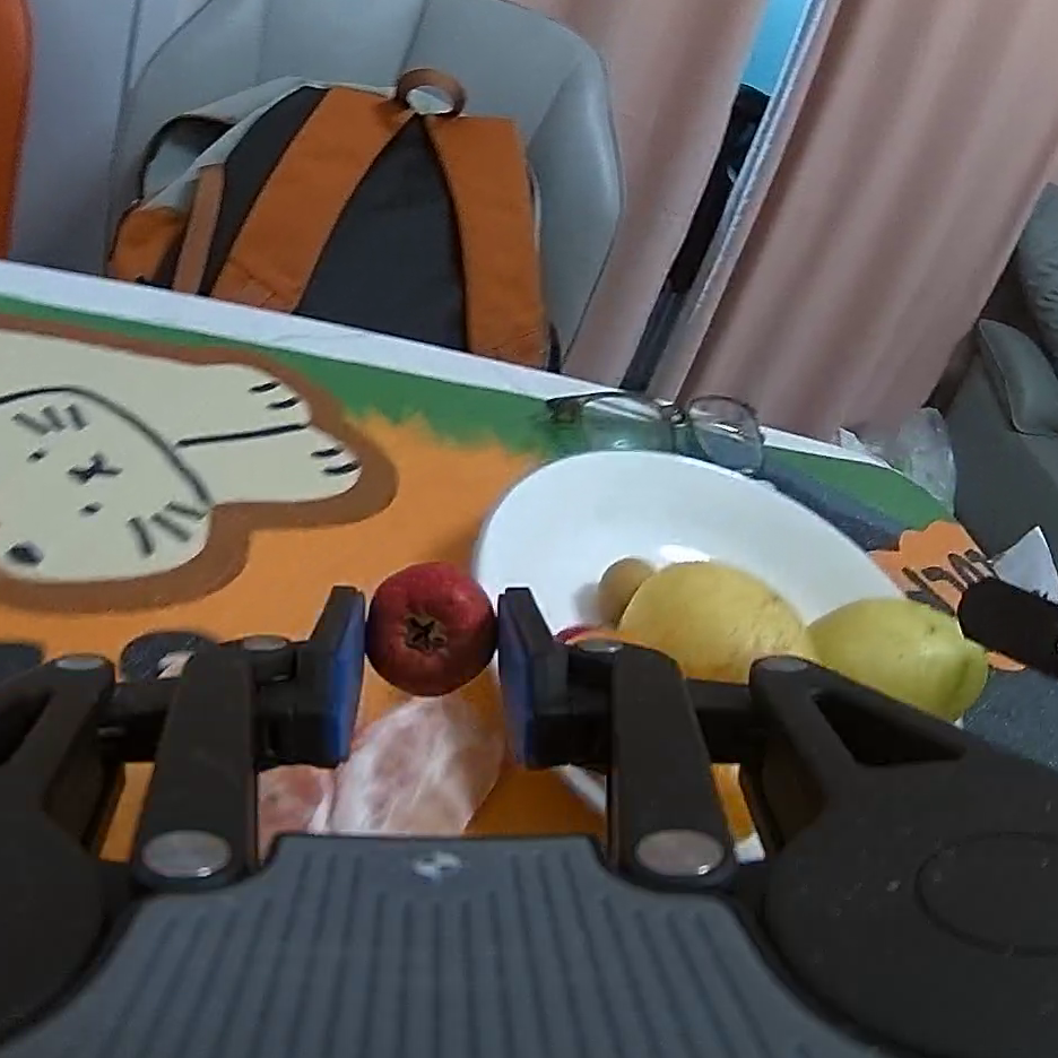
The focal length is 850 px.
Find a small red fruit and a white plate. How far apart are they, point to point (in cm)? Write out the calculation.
Small red fruit: pixel (432, 631), depth ≈ 13.7 cm
White plate: pixel (596, 509), depth ≈ 33.7 cm
Offset across the image ≈ 6.6 cm
Depth offset = 33.7 - 13.7 = 20.0 cm
Straight-line distance = √(offset across the image² + depth offset²) = √(6.6² + 20.0²) = 21.1 cm
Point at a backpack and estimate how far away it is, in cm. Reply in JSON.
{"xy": [357, 207], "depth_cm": 66.6}
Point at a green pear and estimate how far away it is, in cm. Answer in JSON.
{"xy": [909, 651], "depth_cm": 25.3}
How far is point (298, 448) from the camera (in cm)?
36.5
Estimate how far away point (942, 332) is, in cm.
179.0
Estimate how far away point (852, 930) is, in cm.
4.7
